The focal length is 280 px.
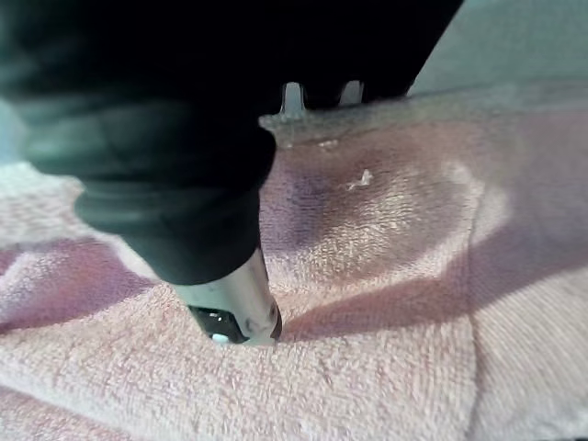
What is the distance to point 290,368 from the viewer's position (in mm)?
97

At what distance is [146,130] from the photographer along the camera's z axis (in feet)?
0.150

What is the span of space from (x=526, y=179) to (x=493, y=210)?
0.024 m

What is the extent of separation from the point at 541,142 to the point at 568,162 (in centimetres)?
1.5

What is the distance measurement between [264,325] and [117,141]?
0.232 ft

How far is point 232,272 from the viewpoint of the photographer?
7.7 centimetres

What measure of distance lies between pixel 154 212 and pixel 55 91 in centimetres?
2.6

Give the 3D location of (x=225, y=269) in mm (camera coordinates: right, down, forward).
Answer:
(-17, 11, 76)

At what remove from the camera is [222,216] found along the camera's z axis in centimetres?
6.4

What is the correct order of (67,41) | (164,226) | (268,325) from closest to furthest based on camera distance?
(67,41)
(164,226)
(268,325)

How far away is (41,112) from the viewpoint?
0.042 m

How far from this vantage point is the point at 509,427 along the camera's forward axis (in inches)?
3.94

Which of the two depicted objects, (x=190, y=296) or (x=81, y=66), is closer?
(x=81, y=66)

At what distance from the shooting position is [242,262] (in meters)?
0.077

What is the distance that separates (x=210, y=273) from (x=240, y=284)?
1.1 cm

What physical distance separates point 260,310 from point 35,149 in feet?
0.231

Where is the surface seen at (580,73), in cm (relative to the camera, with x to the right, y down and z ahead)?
(15.4, -8.2, 14.1)

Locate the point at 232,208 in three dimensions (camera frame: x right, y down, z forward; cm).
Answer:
(-1.2, -0.5, 6.4)

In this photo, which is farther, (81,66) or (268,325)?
(268,325)

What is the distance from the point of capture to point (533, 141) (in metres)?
0.133

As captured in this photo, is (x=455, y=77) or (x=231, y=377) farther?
(x=455, y=77)

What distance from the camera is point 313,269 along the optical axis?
106 millimetres

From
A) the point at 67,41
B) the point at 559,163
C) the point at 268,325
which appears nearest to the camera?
the point at 67,41
